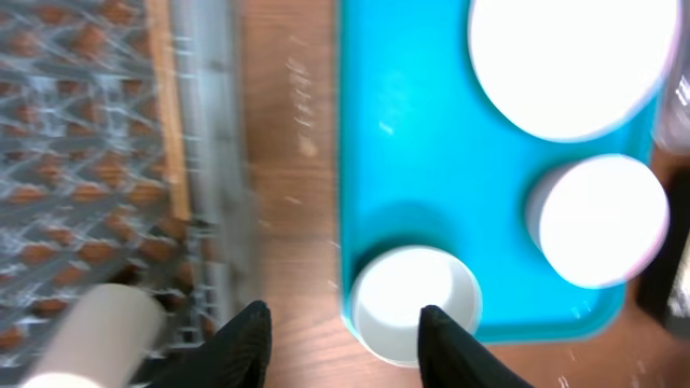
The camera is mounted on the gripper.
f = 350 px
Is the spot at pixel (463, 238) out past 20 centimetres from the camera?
Yep.
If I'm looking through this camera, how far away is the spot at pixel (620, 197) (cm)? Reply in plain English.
33.1 centimetres or so.
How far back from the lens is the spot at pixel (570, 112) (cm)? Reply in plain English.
Maybe 33.0 centimetres.
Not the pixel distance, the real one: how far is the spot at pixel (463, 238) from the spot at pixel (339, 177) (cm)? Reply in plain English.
Roughly 14.3 centimetres.
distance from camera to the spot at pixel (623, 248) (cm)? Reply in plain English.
It's about 33.7 centimetres away.
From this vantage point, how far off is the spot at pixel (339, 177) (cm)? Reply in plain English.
33.9 centimetres, roughly.
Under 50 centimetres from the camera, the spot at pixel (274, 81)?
Yep.
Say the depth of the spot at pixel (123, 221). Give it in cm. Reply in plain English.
It's roughly 32.3 centimetres from the lens.
